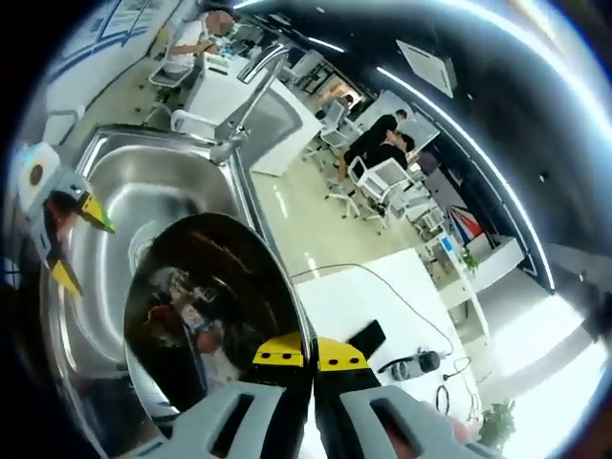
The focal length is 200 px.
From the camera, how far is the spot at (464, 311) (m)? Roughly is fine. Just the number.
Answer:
3.45
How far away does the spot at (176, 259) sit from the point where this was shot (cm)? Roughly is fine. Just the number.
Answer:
16
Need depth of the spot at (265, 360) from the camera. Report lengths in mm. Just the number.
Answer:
75
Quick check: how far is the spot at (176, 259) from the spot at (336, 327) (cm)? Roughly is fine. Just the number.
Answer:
38
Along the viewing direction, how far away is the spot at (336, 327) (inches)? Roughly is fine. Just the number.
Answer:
17
